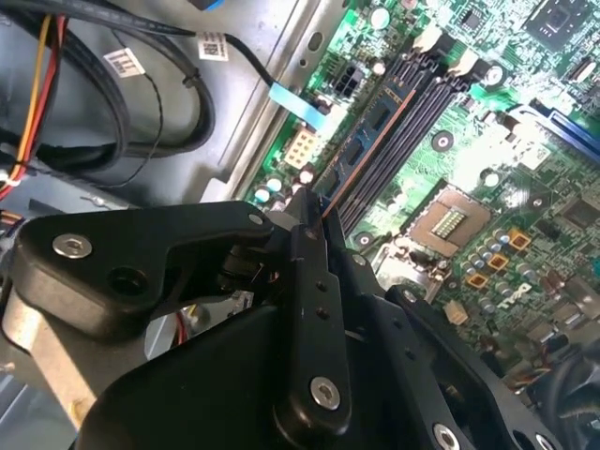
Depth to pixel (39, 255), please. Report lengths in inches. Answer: approx. 2.5 inches
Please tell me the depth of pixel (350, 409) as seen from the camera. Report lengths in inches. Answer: approx. 2.5 inches
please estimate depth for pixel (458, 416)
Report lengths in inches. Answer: approx. 3.5 inches
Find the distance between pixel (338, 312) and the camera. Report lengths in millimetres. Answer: approx. 86 millimetres
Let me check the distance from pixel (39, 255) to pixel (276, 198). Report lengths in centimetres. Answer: approx. 15.5 centimetres
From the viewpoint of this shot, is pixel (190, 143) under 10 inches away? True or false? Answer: true
